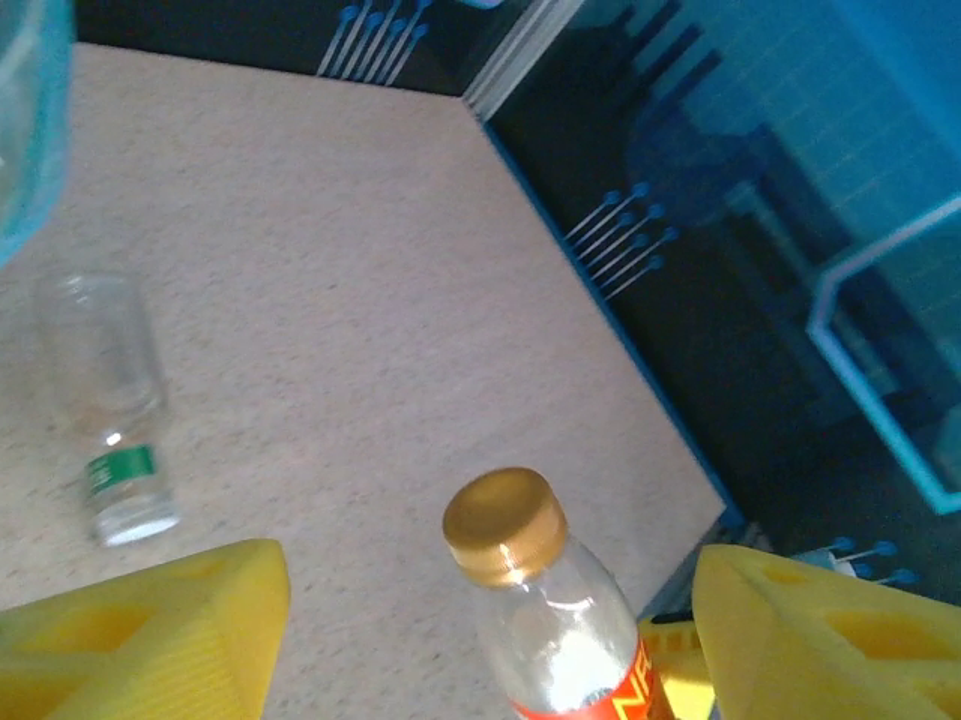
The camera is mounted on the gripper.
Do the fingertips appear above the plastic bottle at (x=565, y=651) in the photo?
Yes.
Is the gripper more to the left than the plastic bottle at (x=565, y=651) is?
yes
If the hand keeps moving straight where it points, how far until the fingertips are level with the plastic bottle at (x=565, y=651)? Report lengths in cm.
6.2 cm from the fingertips.
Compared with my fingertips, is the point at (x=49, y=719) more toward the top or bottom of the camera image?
The point at (x=49, y=719) is closer to the bottom edge than the fingertips.
